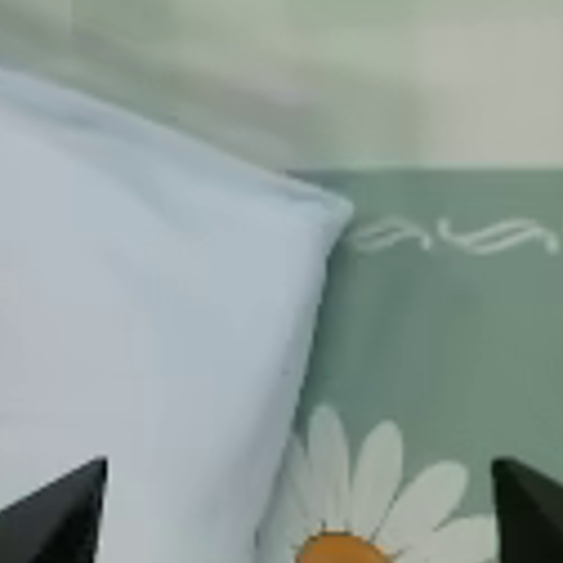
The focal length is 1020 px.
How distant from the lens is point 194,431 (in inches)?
13.63

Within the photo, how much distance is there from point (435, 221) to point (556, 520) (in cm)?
14.9

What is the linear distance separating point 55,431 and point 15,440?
0.023m

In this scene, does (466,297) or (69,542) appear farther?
(466,297)

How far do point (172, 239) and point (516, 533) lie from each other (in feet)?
0.599

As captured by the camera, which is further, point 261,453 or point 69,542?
point 261,453

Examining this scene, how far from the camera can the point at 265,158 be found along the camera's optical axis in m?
0.325

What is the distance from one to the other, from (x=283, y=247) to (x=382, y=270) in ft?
0.102

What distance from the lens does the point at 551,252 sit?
0.284 meters

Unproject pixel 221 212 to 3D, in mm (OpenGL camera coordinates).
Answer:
(-19, 22, -326)

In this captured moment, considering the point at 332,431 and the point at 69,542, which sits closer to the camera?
the point at 69,542

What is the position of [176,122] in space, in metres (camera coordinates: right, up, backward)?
(-0.035, 0.053, -0.340)

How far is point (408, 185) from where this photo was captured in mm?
302

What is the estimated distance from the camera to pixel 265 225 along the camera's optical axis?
318mm

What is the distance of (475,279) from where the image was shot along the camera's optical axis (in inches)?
11.71

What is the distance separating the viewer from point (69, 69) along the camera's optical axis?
35.7 cm

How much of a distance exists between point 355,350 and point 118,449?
0.099 meters

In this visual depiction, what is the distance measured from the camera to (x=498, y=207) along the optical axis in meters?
0.289

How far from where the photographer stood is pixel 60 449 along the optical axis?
1.254ft

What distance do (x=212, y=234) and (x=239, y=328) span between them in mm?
31

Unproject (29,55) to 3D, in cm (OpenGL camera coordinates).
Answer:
(-9.0, 8.0, -36.5)
